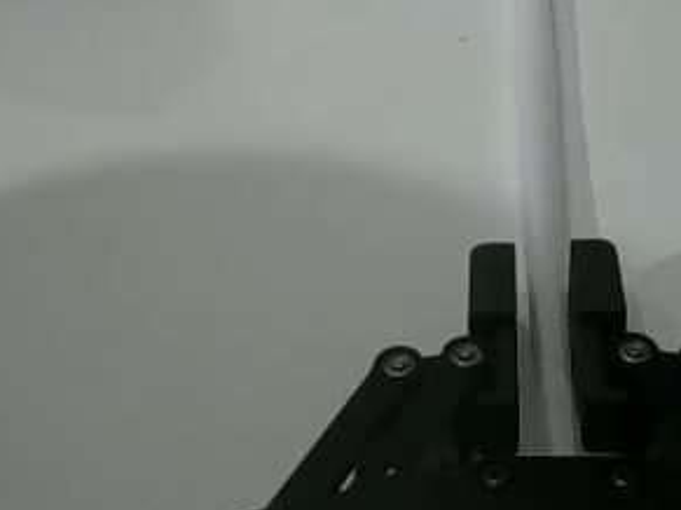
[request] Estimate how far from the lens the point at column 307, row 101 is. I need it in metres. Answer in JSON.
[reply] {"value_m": 0.215}
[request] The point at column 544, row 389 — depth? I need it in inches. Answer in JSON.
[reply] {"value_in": 6.9}
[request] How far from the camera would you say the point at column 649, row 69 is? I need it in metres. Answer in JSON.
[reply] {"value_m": 0.198}
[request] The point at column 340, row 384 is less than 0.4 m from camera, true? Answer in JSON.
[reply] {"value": true}
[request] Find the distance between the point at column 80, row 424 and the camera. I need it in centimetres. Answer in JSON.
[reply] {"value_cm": 18.8}
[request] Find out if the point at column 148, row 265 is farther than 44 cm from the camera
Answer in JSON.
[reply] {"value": false}
